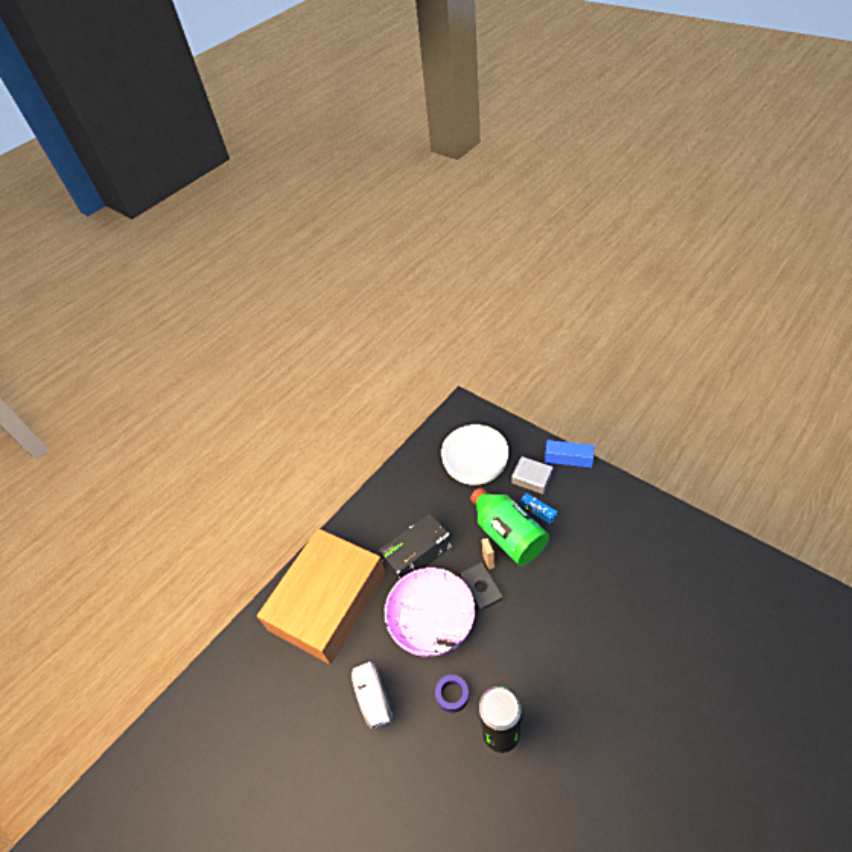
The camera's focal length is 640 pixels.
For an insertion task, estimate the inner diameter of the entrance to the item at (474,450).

11.5 centimetres

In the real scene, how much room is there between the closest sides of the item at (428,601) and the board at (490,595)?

1.3 centimetres

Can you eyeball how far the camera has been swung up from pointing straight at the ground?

39 degrees

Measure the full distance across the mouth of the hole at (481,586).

2.1 centimetres

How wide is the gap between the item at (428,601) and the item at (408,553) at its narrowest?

1.0 centimetres

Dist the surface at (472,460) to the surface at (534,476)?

12.4 centimetres

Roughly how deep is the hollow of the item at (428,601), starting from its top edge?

3.7 centimetres

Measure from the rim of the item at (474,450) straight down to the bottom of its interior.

4.3 centimetres

